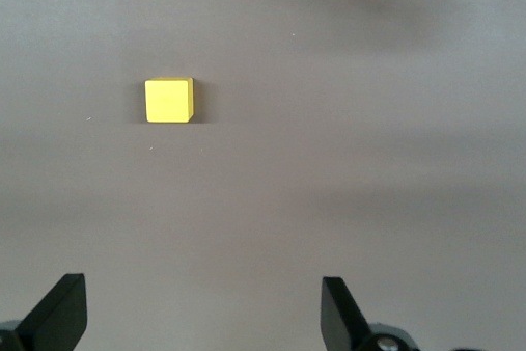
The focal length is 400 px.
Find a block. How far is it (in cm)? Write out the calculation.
Position in the image: (170, 95)
Opposite edges: (145, 99), (193, 99)
Span in the image = 193 - 145 = 48 px
Actual span ~ 5.6 cm
Distance = focal length * actual span / span in the image = 400 * 5.6 / 48 = 46.7 cm
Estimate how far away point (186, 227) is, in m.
0.560
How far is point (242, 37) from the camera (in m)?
0.500
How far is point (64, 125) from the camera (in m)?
0.533
